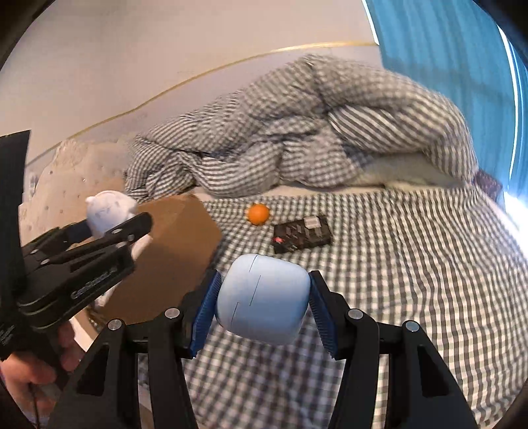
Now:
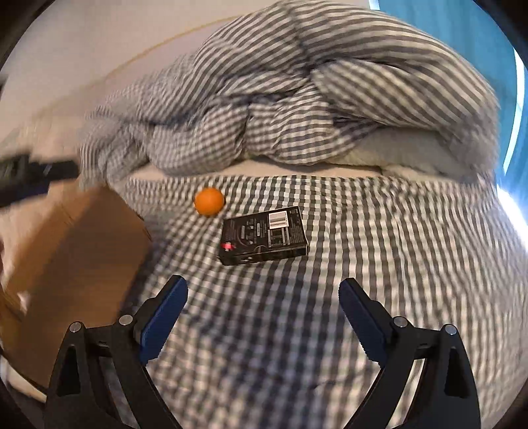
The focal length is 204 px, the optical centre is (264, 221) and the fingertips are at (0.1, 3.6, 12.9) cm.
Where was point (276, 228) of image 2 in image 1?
[311, 227]
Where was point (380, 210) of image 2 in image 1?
[382, 213]
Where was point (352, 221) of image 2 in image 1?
[363, 221]
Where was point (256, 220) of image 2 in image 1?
[297, 223]
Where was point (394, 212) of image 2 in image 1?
[392, 214]
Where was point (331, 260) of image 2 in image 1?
[349, 246]
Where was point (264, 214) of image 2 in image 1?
[302, 220]
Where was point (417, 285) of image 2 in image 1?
[410, 258]
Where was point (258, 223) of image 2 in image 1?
[298, 225]
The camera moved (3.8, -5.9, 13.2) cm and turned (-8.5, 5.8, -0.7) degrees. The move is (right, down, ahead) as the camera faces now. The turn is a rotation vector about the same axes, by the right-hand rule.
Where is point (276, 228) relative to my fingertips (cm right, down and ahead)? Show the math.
In image 1: (311, 227)
Lens distortion: small
Without the rotation = (311, 227) rotated by (8.5, -5.8, 0.7) degrees = (290, 197)
Parallax in y = 197 − 228 = -31 px
Pixels from centre = 197 − 221 = -24 px
Depth = (focal length × move down − pixels from centre × move ahead) ÷ parallax = (204 × (-5.9) − (-24) × 13.2) ÷ (-31) = (-1203.6 − (-316.8)) ÷ (-31) = -886.8 ÷ (-31) = 28.6 cm
Right of the camera = (x − centre x) × depth ÷ focal length = (276 − 264) × 28.6 ÷ 204 = 1.7 cm
Down from the camera = (y − centre y) × depth ÷ focal length = (228 − 221) × 28.6 ÷ 204 = 1.0 cm
Offset = (right, down, depth) − fingertips = (1.7, 1.0, 28.6) − (0.1, 3.6, 12.9) = (1.6, -2.6, 15.7) cm
Would the fingertips close on that exact spot? no
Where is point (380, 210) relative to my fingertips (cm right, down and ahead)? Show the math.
In image 1: (382, 213)
Lens distortion: noticeable, but triangulation still works here
Without the rotation = (382, 213) rotated by (8.5, -5.8, 0.7) degrees = (358, 185)
Parallax in y = 185 − 210 = -25 px
Pixels from centre = 185 − 221 = -36 px
Depth = (focal length × move down − pixels from centre × move ahead) ÷ parallax = (204 × (-5.9) − (-36) × 13.2) ÷ (-25) = (-1203.6 − (-475.2)) ÷ (-25) = -728.4 ÷ (-25) = 29.1 cm
Right of the camera ≈ 18.8 cm
Down from the camera ≈ -1.8 cm
Offset = (right, down, depth) − fingertips = (18.8, -1.8, 29.1) − (0.1, 3.6, 12.9) = (18.7, -5.4, 16.2) cm
Would the fingertips close on that exact spot? no
